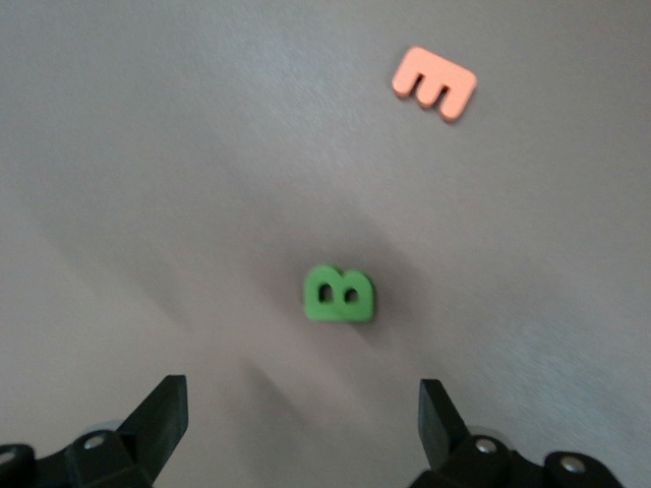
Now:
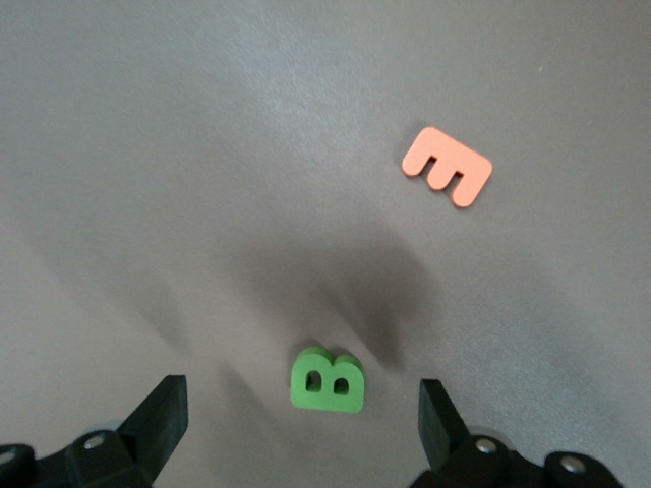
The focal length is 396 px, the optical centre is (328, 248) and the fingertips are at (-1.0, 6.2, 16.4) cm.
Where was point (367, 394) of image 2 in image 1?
[377, 304]
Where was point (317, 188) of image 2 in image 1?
[317, 116]
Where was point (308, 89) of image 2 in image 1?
[304, 28]
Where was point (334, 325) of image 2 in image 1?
[341, 243]
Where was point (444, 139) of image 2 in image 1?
[429, 57]
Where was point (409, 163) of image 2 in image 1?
[399, 83]
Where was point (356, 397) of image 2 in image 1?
[366, 305]
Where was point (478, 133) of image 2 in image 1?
[462, 51]
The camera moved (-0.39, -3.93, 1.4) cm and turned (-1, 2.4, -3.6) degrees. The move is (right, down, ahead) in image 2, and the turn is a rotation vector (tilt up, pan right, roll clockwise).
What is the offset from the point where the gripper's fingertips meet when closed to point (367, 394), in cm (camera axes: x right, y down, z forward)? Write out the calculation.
Match in image 1: (377, 304)
Lens distortion: small
With the camera's turn undone = (377, 304) rotated by (1, -2.4, 3.6) degrees = (357, 299)
Parallax in y = 299 - 394 = -95 px
Pixels from centre = 299 - 248 = 51 px
Depth = (focal length * move down - pixels from centre * move ahead) / parallax = (396 * (-3.93) - 51 * 1.4) / (-95) = (-1556.28 - 71.4) / (-95) = -1627.68 / (-95) = 17.1 cm
Right of the camera = (x - centre x) * depth / focal length = (367 - 328) * 17.1 / 396 = 1.7 cm
Down from the camera = (y - centre y) * depth / focal length = (394 - 248) * 17.1 / 396 = 6.3 cm
Offset = (right, down, depth) - fingertips = (1.7, 6.3, 17.1) - (-1.0, 6.2, 16.4) = (2.7, 0.1, 0.7) cm
If I closed now, would that point be between the fingertips? maybe
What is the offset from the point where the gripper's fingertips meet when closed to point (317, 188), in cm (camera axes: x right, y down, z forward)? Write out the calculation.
Match in image 1: (317, 116)
Lens distortion: small
With the camera's turn undone = (317, 116) rotated by (1, -2.4, 3.6) degrees = (309, 107)
Parallax in y = 107 - 188 = -81 px
Pixels from centre = 107 - 248 = -141 px
Depth = (focal length * move down - pixels from centre * move ahead) / parallax = (396 * (-3.93) - (-141) * 1.4) / (-81) = (-1556.28 - (-197.4)) / (-81) = -1358.88 / (-81) = 16.8 cm
Right of the camera = (x - centre x) * depth / focal length = (317 - 328) * 16.8 / 396 = -0.5 cm
Down from the camera = (y - centre y) * depth / focal length = (188 - 248) * 16.8 / 396 = -2.5 cm
Offset = (right, down, depth) - fingertips = (-0.5, -2.5, 16.8) - (-1.0, 6.2, 16.4) = (0.5, -8.7, 0.4) cm
If I closed now, would that point be between the fingertips? no
